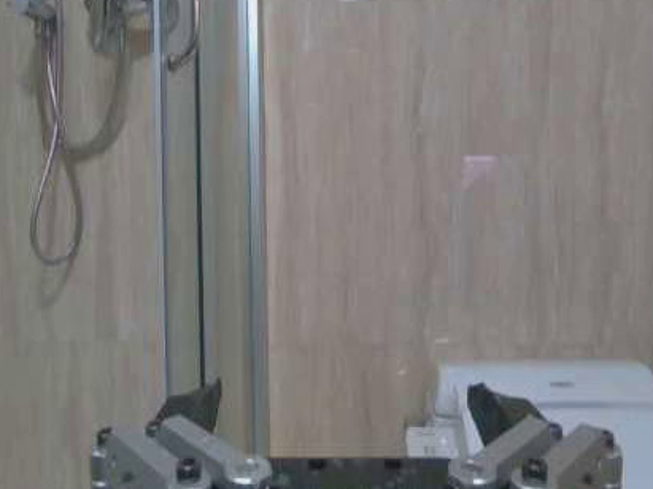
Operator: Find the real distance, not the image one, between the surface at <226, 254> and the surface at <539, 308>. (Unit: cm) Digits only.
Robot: 71.8
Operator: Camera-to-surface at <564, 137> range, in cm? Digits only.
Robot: 114.4
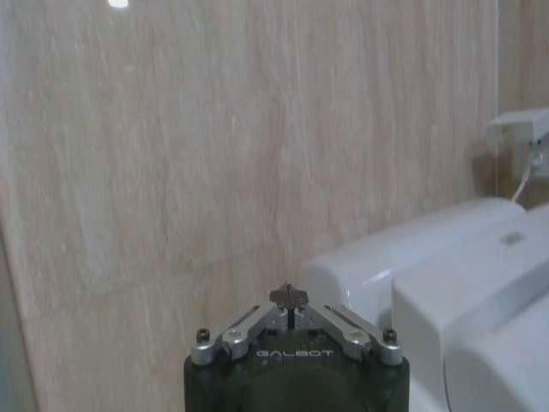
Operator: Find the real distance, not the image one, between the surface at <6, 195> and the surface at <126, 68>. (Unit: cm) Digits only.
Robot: 19.4
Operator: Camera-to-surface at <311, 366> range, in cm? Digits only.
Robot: 12.0
